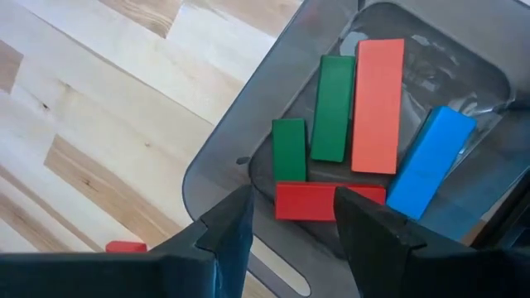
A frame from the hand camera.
In a horizontally flipped copy of this photo, which side would the green bar located at x=337, y=66 be on compared with the blue block located at x=448, y=127, left or right?
Options: right | left
=> right
Knock the green bar located at x=337, y=66 into the blue block located at x=448, y=127: which way does the blue block located at x=448, y=127 go on camera, right or left?
Options: right | left
=> right
Scanning this image right to left, as in Arabic, would you reach the grey bin located at x=466, y=36 after or before the centre?
Options: after | before
=> before
